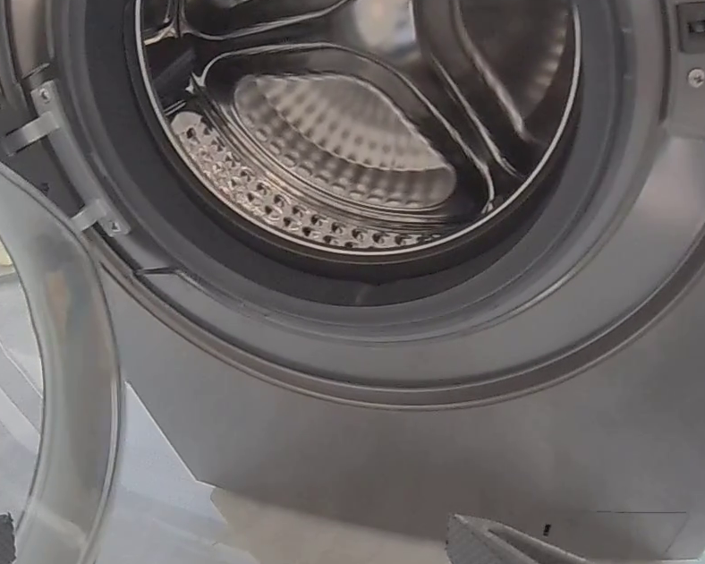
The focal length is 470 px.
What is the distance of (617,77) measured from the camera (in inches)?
7.55

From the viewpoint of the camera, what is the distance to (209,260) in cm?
33.0

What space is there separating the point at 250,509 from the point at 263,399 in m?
0.244

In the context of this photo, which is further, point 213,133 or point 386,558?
point 213,133

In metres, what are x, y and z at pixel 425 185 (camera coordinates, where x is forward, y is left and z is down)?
(0.560, -0.088, -0.113)

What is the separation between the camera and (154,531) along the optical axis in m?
0.537

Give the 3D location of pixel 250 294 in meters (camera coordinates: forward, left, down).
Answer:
(0.335, 0.073, 0.009)

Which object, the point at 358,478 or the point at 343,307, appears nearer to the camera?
the point at 343,307

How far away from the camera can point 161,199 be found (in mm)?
320

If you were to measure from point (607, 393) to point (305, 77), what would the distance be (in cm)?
43.3

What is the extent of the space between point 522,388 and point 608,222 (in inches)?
4.99

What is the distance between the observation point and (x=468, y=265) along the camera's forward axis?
0.971 ft

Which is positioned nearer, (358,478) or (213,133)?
(358,478)

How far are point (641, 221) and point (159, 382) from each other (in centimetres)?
42.1

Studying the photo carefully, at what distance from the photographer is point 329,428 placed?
39.7 centimetres

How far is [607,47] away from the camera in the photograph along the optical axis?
0.185 metres

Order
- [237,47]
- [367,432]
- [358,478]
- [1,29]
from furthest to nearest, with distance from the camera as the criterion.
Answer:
[237,47] > [358,478] > [367,432] > [1,29]

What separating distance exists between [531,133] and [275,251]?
31.4 centimetres

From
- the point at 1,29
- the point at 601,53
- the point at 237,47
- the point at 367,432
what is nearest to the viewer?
the point at 601,53

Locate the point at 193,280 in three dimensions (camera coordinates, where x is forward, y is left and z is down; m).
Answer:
(0.339, 0.119, -0.001)

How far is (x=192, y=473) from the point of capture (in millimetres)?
560

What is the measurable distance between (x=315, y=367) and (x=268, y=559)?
29.6 cm

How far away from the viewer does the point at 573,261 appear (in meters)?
0.251
